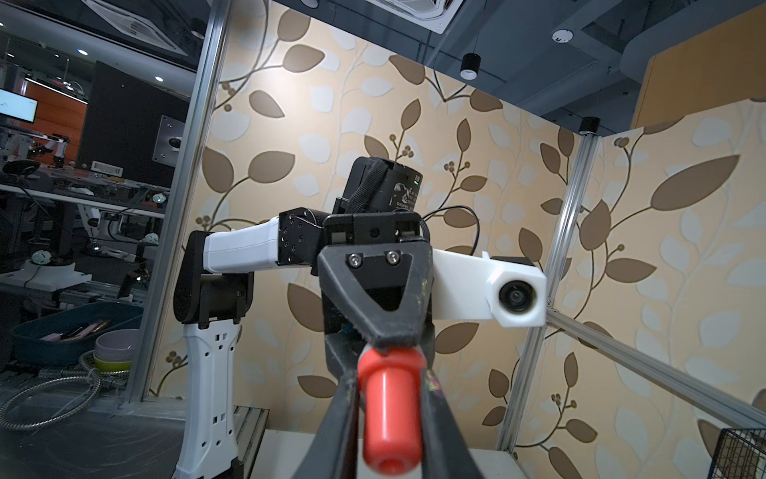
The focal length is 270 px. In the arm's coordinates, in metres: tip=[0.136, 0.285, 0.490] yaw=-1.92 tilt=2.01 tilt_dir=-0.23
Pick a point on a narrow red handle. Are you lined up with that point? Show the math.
Narrow red handle: pixel (389, 410)
Going straight down, the gripper lands at: (391, 387)
Error right in the picture ≈ 0.000 m
Error up in the picture ≈ -0.014 m
Picture right, in the arm's axes = (cos(yaw), sin(yaw)) = (cos(-1.92), sin(-1.92)) = (-0.342, -0.940)
Picture up, in the arm's axes = (-sin(yaw), cos(yaw)) = (0.940, -0.342)
Move = error right * picture right + error up * picture up = 0.000 * (-0.342, -0.940) + (-0.014) * (0.940, -0.342) = (-0.013, 0.005) m
New position = tip + move = (0.136, 0.285) + (-0.013, 0.005) = (0.123, 0.290) m
Length of the move = sqrt((-0.013)^2 + 0.005^2) = 0.014 m
Lined up (within 0.02 m)? 0.014 < 0.02, so yes
